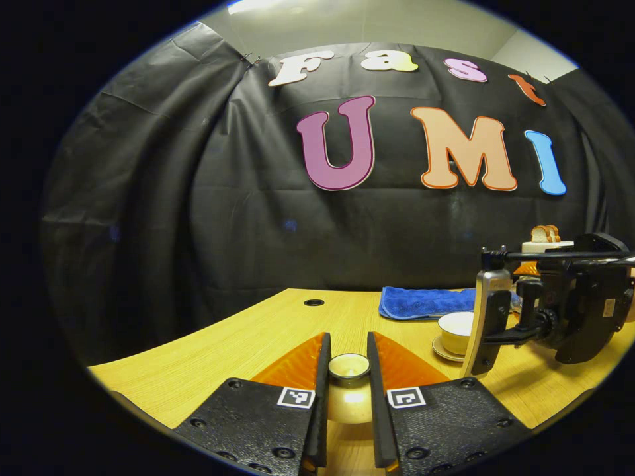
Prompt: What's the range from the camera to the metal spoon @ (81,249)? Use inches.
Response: No metal spoon in view.

Prompt: Locate the wooden table and estimate the distance from the camera (inches).
Response: (245,343), 11.2 inches

